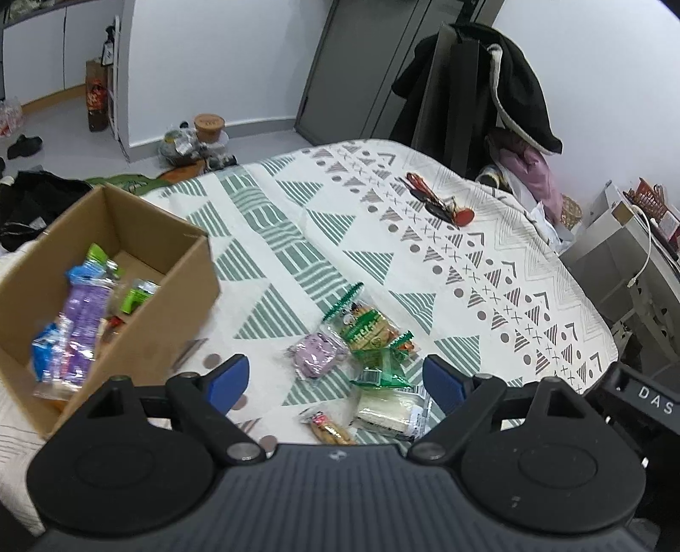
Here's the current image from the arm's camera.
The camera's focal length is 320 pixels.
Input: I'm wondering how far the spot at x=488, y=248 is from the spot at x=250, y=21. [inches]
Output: 49.2
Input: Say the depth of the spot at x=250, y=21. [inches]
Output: 36.3
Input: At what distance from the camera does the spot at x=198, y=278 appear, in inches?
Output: 9.2
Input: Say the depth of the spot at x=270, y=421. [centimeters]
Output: 24.7
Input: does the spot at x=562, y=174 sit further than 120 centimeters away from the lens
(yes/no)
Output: no
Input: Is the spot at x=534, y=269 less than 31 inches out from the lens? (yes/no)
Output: yes
